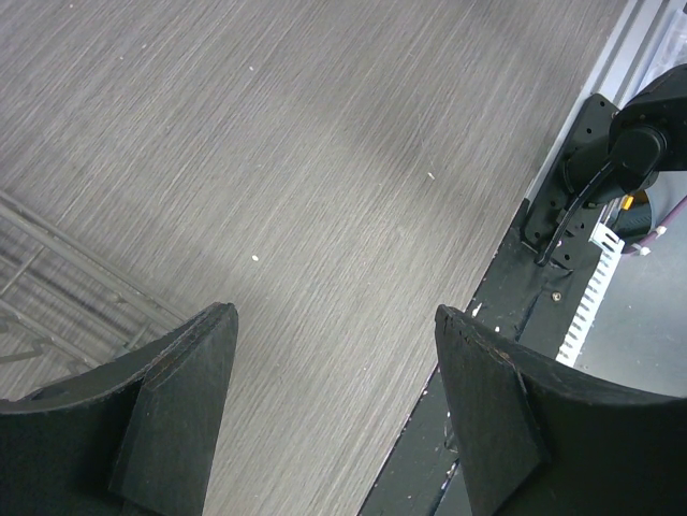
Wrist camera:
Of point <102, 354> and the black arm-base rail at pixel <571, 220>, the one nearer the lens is point <102, 354>.
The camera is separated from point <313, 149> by 38.4 cm.
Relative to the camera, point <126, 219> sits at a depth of 33.8 cm.
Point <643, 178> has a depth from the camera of 34.7 cm.
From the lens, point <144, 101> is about 35.3 cm away.
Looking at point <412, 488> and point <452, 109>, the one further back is point <452, 109>.
